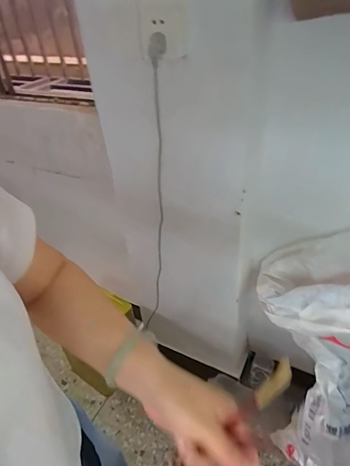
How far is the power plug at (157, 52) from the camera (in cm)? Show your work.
Edge pixels: (159, 31), (153, 68)
Actual size ≈ 7.1 cm
Size in the image = √((159 − 153)² + (68 − 31)²) = 37 px
Focal length ≈ 340 px
Distance = focal length × actual size ÷ size in the image = 340 × 7.1 ÷ 37 = 65.2 cm
